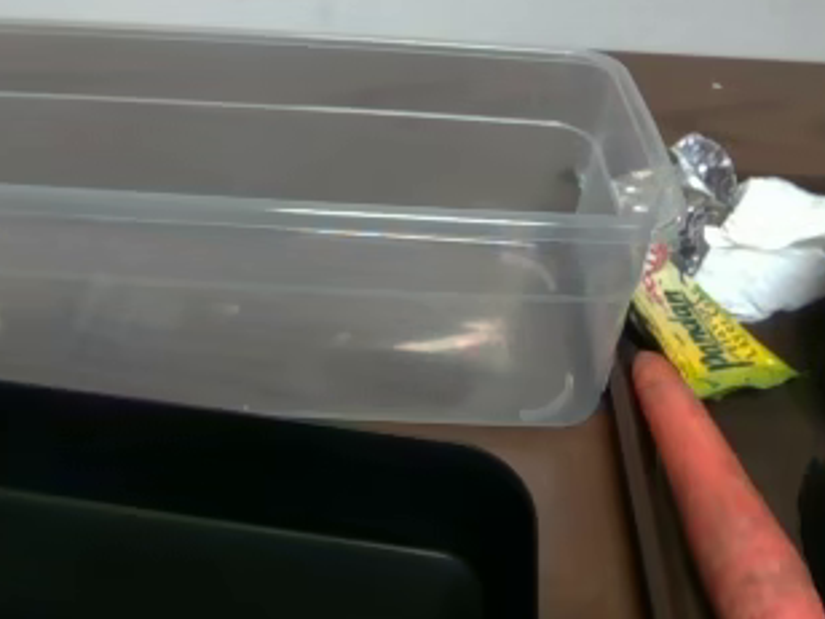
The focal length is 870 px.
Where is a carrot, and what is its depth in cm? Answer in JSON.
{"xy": [772, 614], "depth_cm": 22.9}
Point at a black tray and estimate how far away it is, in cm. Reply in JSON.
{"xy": [212, 537], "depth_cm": 27.1}
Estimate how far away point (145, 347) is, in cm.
29.8
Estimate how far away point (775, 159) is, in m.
0.495
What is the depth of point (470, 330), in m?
0.286
